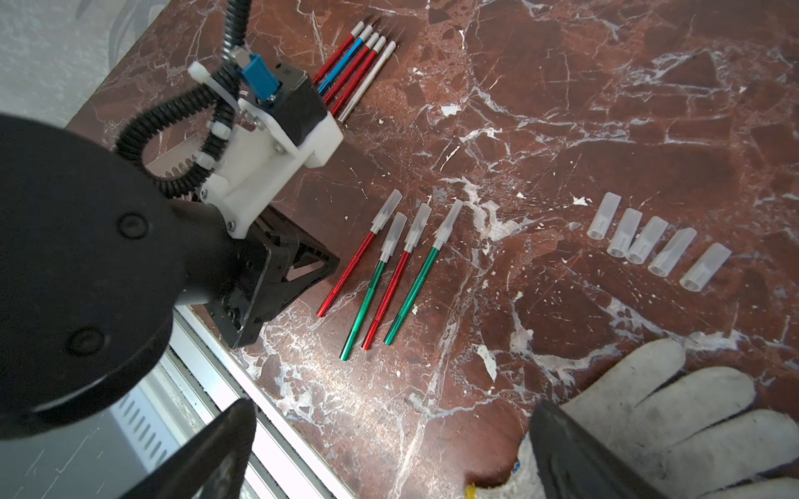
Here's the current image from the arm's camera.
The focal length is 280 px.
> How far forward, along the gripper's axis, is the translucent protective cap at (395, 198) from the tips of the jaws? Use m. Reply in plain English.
The gripper's remaining advance to be level with the translucent protective cap at (395, 198) is 0.217 metres.
